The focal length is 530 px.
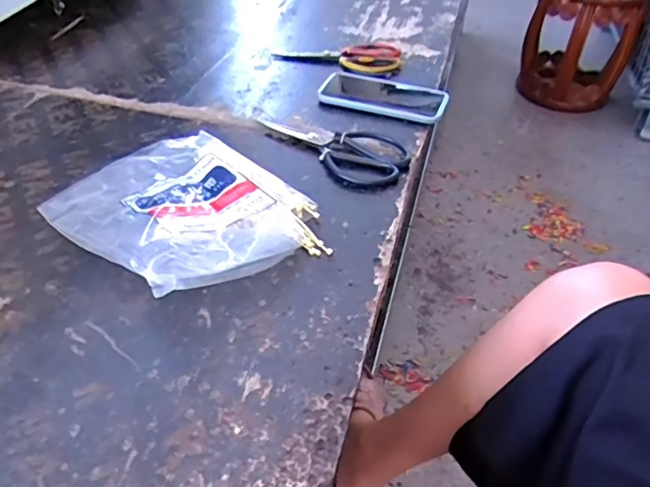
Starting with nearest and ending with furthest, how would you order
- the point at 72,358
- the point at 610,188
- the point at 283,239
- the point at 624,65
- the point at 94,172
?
the point at 72,358 → the point at 283,239 → the point at 94,172 → the point at 610,188 → the point at 624,65

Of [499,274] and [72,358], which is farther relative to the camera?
[499,274]

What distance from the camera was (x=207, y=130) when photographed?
659 millimetres

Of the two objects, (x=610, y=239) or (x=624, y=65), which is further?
(x=624, y=65)

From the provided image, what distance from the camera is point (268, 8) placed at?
996mm

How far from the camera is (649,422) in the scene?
0.426 meters

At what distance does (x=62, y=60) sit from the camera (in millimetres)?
796

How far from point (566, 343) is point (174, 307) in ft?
1.183

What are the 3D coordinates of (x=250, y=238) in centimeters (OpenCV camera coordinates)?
(-6.6, -0.5, 47.2)

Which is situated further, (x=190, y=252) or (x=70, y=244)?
(x=70, y=244)

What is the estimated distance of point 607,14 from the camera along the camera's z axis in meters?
1.509

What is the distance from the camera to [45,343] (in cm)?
43.2

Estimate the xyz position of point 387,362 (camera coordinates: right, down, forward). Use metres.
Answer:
(0.126, 0.240, 1.063)

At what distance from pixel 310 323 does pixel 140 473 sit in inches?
6.66

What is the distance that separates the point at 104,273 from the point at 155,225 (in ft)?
0.231

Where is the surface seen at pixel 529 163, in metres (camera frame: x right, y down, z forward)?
(0.605, -0.235, 1.554)

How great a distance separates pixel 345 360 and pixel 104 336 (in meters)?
0.200

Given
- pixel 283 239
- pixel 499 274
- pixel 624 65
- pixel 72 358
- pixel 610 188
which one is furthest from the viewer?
pixel 624 65

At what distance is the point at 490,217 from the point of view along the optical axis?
1.385 m

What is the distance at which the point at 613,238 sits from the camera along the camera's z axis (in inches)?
53.06

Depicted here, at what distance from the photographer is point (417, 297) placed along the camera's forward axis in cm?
118.6

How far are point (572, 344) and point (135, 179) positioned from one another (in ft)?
1.550

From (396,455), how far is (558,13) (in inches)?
57.14
